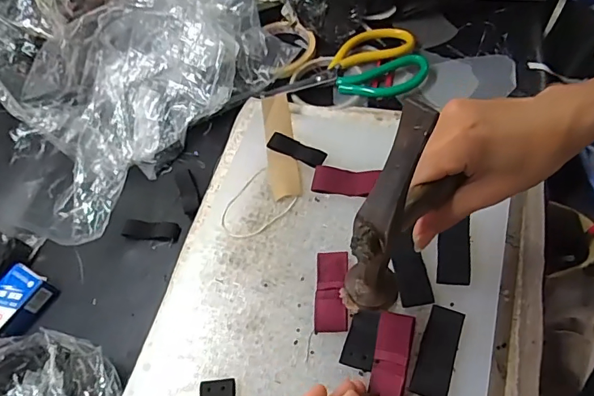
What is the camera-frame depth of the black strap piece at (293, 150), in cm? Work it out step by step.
Edge pixels: (269, 139), (324, 162)
Actual size across the line of sight ≈ 5.6 cm
Size in the image = √((324 − 269)² + (162 − 139)²) = 60 px
Focal length ≈ 460 px
Depth = focal length × actual size ÷ size in the image = 460 × 5.6 ÷ 60 = 42.9 cm
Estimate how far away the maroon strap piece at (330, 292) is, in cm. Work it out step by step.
Edge pixels: (331, 252), (330, 332)
Actual size across the line of sight ≈ 6.4 cm
Size in the image = √((331 − 330)² + (332 − 252)²) = 80 px
Depth = focal length × actual size ÷ size in the image = 460 × 6.4 ÷ 80 = 36.8 cm
